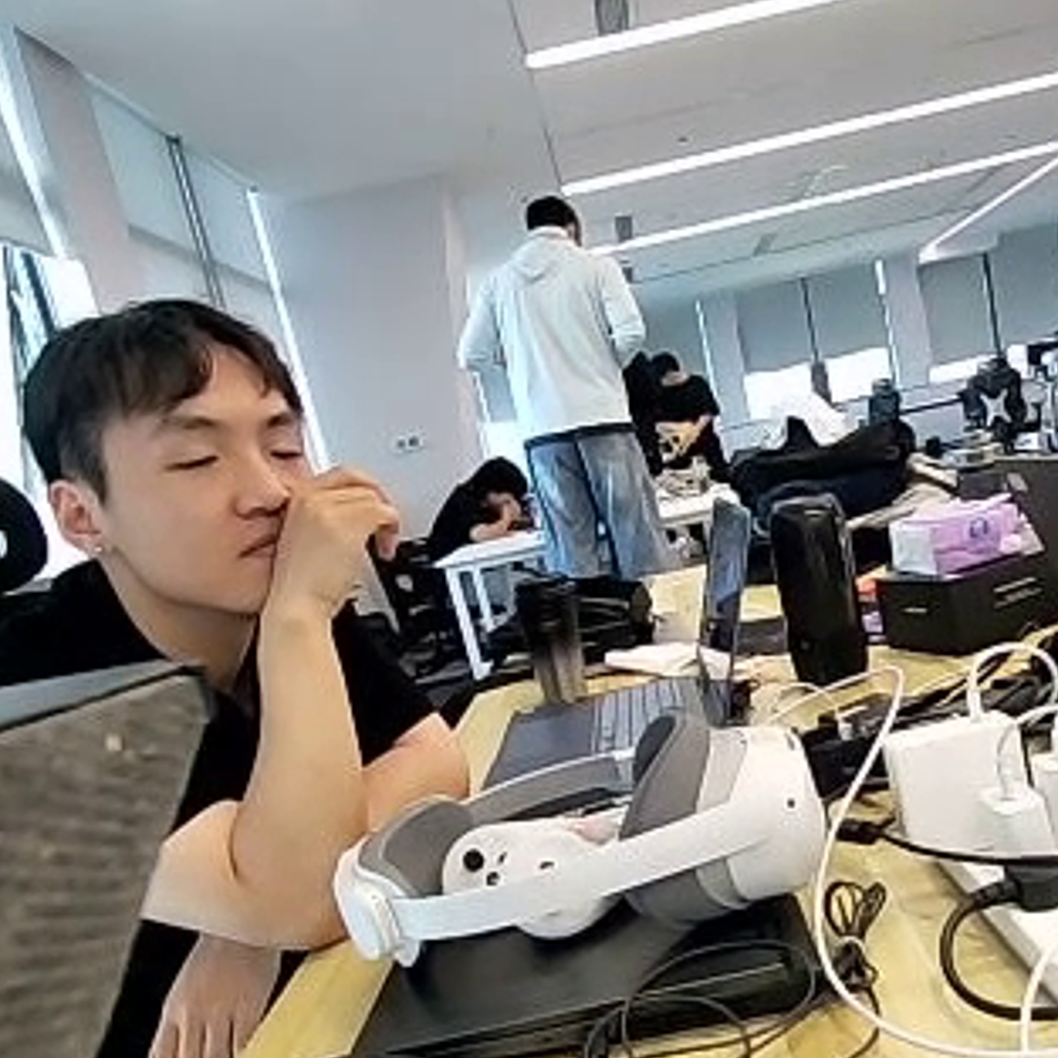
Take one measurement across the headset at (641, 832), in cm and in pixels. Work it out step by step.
True size ≈ 27.3 cm
Edge pixels: (350, 930), (809, 777)
Size in the image = √((809 − 350)² + (930 − 777)²) = 484 px
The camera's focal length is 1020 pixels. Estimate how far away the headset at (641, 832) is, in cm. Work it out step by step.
Distance from the camera = focal length × true size ÷ size in the image = 1020 × 27.3 ÷ 484 = 57.5 cm
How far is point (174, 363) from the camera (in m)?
0.718
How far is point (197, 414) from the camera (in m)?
0.724
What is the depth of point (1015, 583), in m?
1.188
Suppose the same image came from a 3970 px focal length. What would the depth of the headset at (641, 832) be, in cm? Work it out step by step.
Distance from the camera = focal length × true size ÷ size in the image = 3970 × 27.3 ÷ 484 = 223.9 cm
